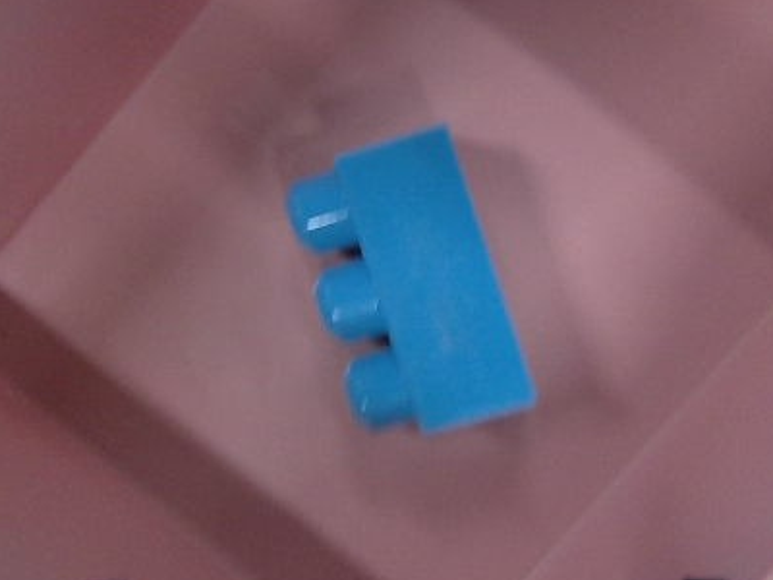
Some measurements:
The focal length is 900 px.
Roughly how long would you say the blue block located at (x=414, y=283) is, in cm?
9.2cm
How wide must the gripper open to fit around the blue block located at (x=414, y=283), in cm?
5.7cm
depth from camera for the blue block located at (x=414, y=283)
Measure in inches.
11.1in
